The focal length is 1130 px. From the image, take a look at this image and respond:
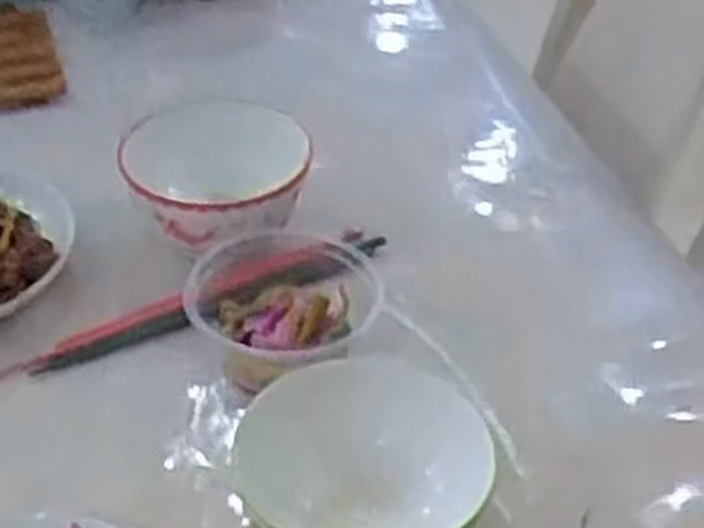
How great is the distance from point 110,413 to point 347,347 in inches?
5.80

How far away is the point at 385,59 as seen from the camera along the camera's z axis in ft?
3.369

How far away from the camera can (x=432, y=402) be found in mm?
573

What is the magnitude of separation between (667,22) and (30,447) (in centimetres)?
74.6

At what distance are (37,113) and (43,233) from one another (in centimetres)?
16.9

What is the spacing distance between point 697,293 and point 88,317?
0.399m

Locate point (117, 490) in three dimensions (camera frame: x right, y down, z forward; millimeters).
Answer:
(-127, 123, 603)

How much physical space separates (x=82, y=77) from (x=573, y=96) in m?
0.554

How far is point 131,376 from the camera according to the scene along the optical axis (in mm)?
669

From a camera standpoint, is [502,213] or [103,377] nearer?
[103,377]

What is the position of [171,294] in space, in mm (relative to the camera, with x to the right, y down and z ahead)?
(-114, 19, 706)

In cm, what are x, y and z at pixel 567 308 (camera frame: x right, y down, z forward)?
(14.3, 3.0, 75.9)

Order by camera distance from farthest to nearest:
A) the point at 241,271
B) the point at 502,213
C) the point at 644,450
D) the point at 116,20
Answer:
the point at 116,20 → the point at 502,213 → the point at 241,271 → the point at 644,450

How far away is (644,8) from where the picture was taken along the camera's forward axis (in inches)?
42.07

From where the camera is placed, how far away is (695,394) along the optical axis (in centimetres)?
66.9

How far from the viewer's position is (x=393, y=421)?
1.895ft

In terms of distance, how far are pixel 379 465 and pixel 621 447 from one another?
15.6 centimetres

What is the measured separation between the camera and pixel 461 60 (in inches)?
37.70

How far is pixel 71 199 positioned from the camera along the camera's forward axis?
756 millimetres

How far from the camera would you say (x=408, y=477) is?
22.57 inches

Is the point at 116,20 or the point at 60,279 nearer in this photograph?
the point at 60,279

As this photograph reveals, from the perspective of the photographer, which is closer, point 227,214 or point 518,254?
point 227,214

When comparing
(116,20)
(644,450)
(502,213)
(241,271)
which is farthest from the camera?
(116,20)
